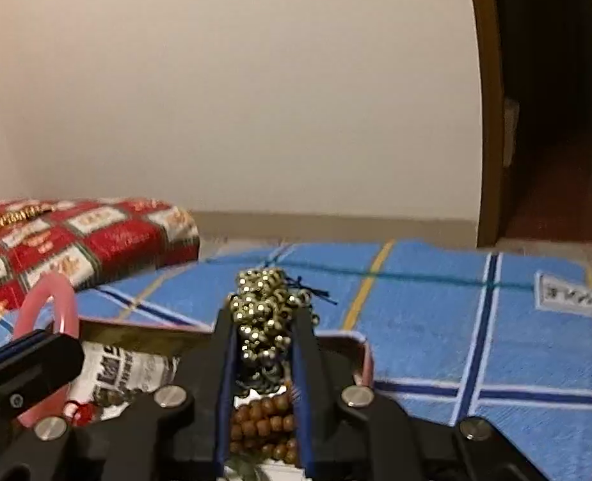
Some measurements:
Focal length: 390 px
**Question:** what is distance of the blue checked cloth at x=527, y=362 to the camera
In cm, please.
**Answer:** 17.3

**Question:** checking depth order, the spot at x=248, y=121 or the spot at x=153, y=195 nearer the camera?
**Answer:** spot at x=248, y=121

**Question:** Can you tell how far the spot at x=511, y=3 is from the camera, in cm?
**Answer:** 187.6

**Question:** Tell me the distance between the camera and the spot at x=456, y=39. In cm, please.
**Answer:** 92.3

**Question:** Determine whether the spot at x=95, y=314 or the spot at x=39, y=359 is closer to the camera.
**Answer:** spot at x=39, y=359

